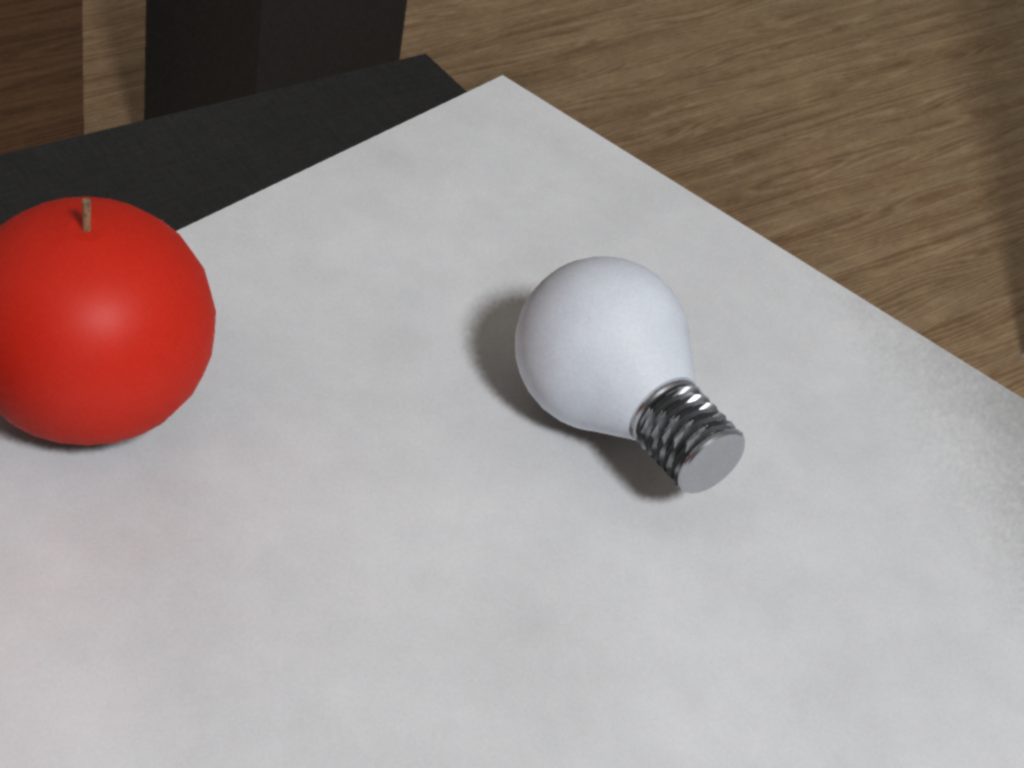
Measured point to point, the bulb at pixel (624, 367) and the spot at (218, 568) are 0.136 m apart.
The bulb at pixel (624, 367) is at a depth of 0.517 m.
As far as I can tell, the spot at (173, 556) is 0.489 m from the camera.
In camera coordinates, the spot at (911, 585) has a depth of 0.528 m.
